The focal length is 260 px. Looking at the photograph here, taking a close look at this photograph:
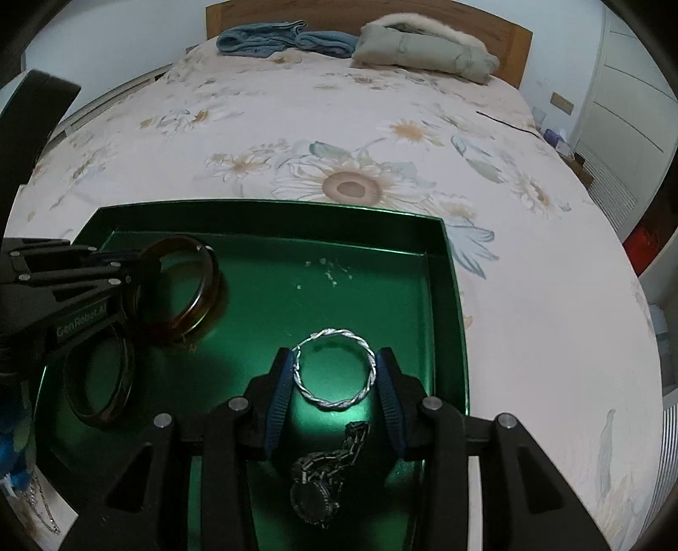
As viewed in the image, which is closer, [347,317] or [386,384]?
[386,384]

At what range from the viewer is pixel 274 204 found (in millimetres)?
154

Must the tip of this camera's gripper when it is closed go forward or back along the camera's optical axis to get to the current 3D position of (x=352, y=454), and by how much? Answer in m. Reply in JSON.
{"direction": "back", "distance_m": 0.033}

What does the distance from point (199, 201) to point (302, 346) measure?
0.393 feet

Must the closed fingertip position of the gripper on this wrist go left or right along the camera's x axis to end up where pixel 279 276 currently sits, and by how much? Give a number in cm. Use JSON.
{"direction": "left", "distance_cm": 3.5}

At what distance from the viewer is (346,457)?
95 mm

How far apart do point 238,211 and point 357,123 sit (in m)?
0.263

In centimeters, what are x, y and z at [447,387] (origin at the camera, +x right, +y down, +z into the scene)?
(5.2, 4.7, 10.7)

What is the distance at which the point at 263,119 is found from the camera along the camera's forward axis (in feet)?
1.070

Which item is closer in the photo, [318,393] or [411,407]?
[411,407]

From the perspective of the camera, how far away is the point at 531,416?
0.107 m

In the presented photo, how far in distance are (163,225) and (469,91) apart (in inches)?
37.12

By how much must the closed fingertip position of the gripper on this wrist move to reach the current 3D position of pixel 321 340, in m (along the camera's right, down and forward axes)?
(-0.009, -0.007, 0.006)

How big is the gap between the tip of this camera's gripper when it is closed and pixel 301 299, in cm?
4.0

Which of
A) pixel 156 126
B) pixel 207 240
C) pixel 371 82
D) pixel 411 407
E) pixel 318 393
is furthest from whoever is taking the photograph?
pixel 371 82

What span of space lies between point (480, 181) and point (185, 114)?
540 mm

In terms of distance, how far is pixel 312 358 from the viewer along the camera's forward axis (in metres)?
0.130

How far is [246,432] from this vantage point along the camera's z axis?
0.068 meters

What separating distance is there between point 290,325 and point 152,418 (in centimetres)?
9.8

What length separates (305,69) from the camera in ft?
2.138

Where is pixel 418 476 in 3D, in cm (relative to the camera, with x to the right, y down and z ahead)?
(3.9, 9.0, 9.4)

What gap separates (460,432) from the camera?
6.1cm

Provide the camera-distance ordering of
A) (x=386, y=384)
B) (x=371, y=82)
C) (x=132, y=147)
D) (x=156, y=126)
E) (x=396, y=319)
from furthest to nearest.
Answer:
(x=371, y=82), (x=156, y=126), (x=132, y=147), (x=396, y=319), (x=386, y=384)

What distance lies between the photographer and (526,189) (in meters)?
0.267

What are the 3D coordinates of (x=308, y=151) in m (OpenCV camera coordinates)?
(-0.029, -0.146, 0.258)

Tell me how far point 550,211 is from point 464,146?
0.160 metres

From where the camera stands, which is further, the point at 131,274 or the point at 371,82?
the point at 371,82
